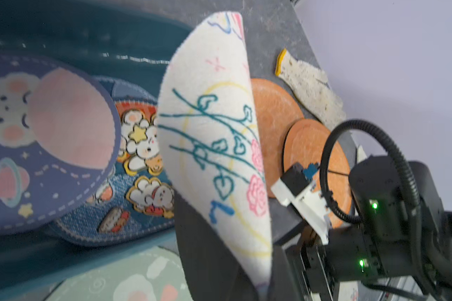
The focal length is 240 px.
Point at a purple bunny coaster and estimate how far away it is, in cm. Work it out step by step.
Position in the image: (17, 125)
Edges: (17, 53), (17, 232)
Span in the image = 232 - 53 = 179 px
True span ≈ 17.5 cm
Distance = focal length · true span / span in the image = 240 · 17.5 / 179 = 23.5 cm
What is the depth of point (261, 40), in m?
0.521
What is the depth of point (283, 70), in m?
0.512
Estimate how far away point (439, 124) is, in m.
0.527
